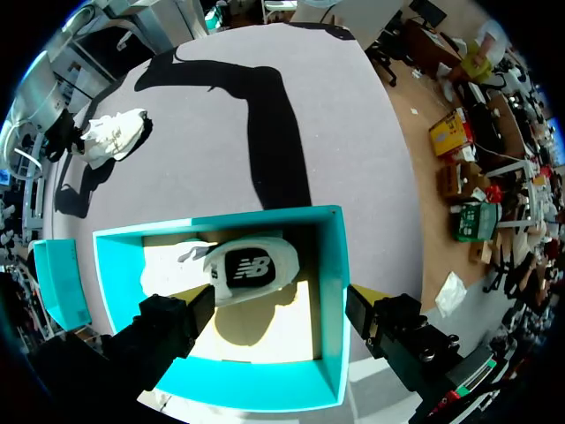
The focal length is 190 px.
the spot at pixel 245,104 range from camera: 13 inches.
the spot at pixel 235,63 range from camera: 14 inches.
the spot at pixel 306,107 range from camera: 13 inches.
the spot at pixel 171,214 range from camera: 13 inches.
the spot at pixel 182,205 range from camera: 13 inches.
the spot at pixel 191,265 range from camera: 9 inches.
